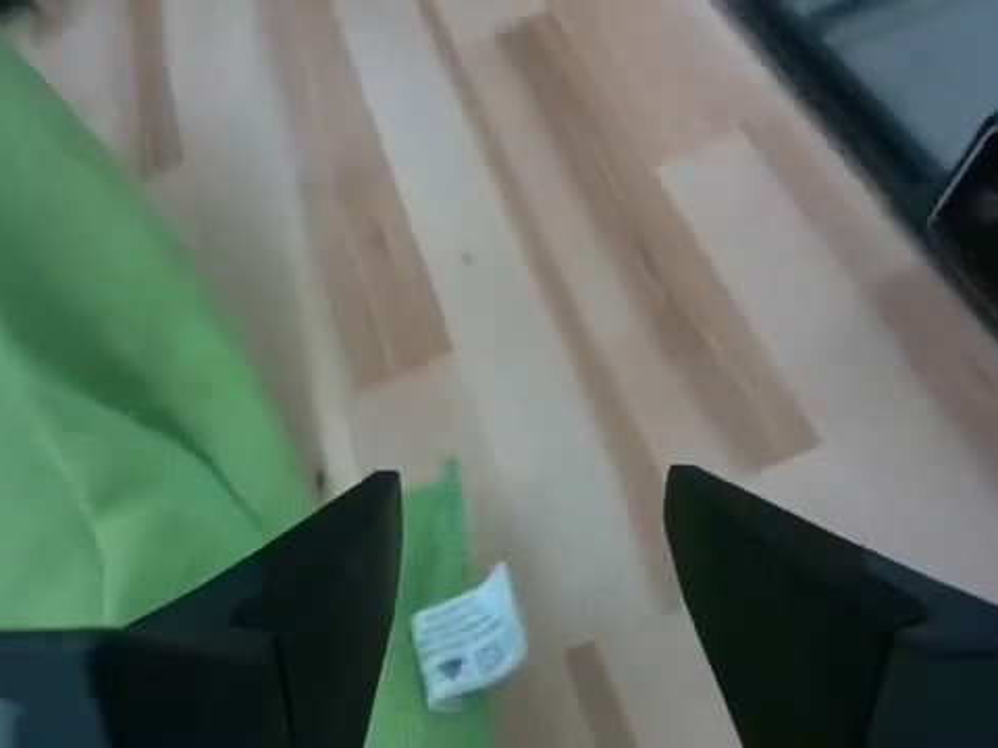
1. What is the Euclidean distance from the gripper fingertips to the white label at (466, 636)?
4 cm
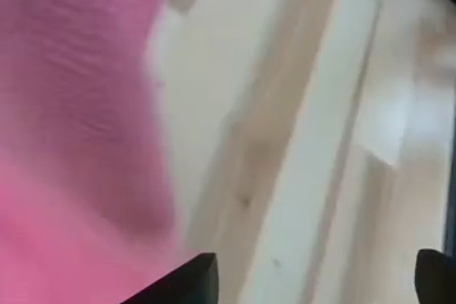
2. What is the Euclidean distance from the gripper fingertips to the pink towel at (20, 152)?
15 cm
